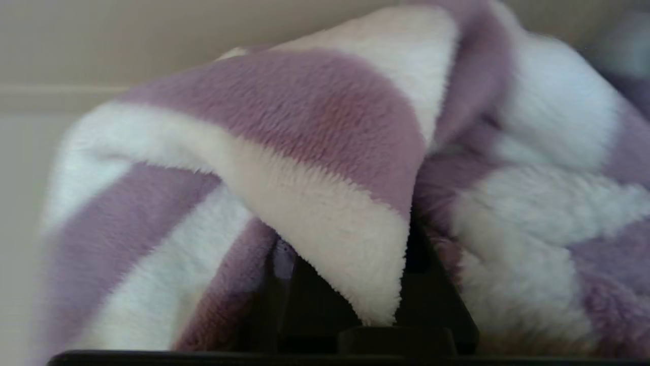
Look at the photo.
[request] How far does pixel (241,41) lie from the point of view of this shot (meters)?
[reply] It's 0.157 m away.
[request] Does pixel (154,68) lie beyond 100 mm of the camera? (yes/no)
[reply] yes
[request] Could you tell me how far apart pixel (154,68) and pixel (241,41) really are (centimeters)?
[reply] approx 4.7 cm
